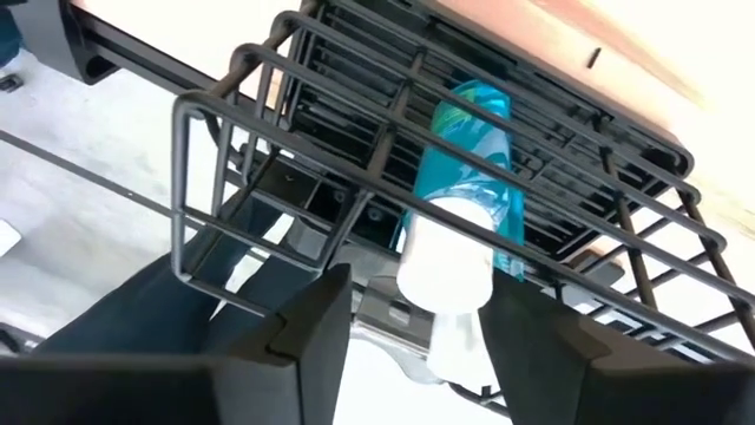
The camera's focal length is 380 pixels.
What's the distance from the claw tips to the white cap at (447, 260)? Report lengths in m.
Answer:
0.025
